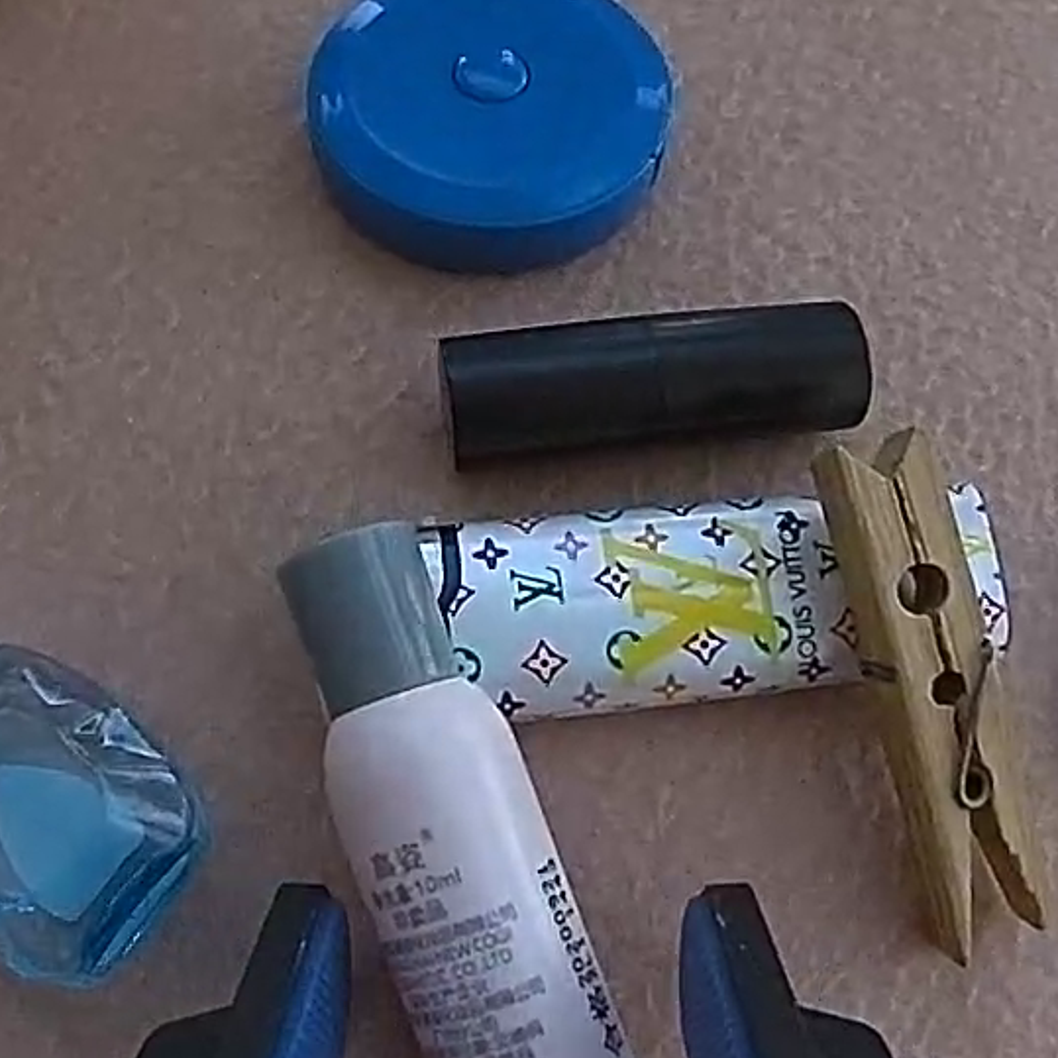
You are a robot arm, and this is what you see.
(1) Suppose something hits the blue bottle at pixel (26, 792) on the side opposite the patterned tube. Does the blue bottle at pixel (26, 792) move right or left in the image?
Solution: right
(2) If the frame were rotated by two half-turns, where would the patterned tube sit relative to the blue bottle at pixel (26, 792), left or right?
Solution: right
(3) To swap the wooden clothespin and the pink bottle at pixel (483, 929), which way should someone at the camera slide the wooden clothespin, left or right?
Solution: left
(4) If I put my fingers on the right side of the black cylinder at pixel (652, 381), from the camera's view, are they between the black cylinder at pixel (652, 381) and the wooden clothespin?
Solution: yes
